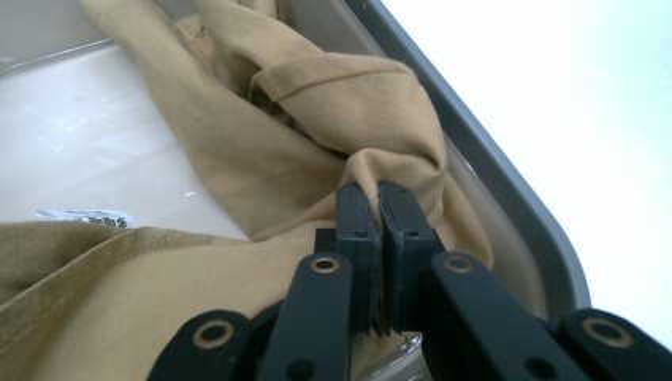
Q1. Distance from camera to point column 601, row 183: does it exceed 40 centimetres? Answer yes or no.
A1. No.

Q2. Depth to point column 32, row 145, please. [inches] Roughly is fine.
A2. Estimated at 7 inches.

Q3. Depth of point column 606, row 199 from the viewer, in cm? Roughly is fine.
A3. The camera is 21 centimetres from point column 606, row 199.

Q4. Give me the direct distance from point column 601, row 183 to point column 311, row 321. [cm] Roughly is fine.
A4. About 23 centimetres apart.

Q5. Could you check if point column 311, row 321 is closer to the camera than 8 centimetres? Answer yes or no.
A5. Yes.

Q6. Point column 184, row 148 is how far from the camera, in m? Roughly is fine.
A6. 0.19 metres or so.

